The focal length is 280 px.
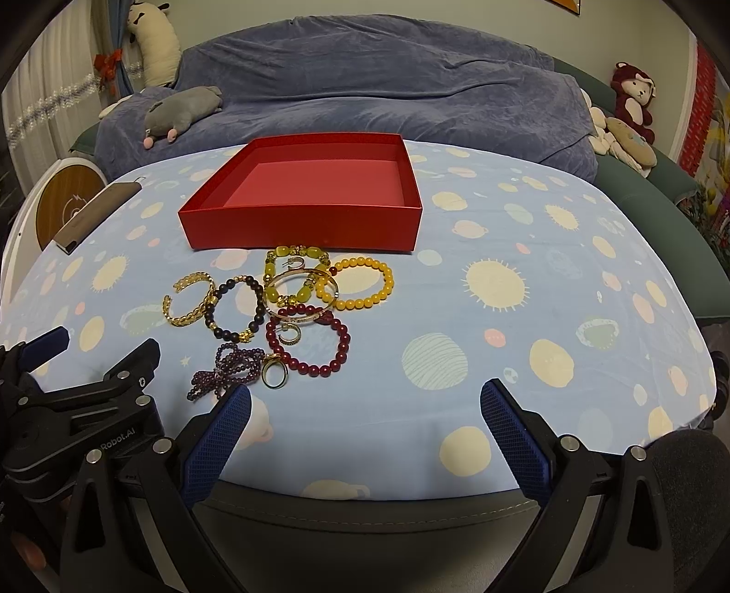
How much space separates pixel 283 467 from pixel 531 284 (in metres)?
0.268

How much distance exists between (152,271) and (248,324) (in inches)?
6.42

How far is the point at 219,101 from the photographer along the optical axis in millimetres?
1043

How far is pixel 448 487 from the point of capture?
137mm

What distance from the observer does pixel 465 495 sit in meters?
0.133

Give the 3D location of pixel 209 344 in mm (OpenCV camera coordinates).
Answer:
(-123, 37, 200)

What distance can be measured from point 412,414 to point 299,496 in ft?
0.290

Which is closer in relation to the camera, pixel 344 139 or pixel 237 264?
pixel 237 264

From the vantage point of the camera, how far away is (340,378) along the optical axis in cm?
18.7

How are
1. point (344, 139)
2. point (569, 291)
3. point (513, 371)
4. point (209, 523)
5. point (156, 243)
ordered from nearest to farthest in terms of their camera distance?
point (209, 523) → point (513, 371) → point (569, 291) → point (156, 243) → point (344, 139)

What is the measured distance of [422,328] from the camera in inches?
8.53

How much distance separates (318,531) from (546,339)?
0.224 meters

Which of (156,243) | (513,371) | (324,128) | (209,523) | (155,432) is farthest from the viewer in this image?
(324,128)

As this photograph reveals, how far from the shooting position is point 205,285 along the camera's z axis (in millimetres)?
242

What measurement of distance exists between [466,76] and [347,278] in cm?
136.4

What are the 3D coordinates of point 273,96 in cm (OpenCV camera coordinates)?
(-44.0, -97.5, 108.2)

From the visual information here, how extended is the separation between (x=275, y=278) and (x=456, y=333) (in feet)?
0.513

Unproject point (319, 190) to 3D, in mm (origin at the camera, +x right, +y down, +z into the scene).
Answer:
(-60, -138, 351)

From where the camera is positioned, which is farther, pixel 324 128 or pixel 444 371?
pixel 324 128

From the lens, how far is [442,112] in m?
0.933

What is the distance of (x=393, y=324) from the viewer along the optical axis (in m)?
0.219

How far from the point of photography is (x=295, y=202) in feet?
1.087

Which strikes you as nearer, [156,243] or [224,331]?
[224,331]
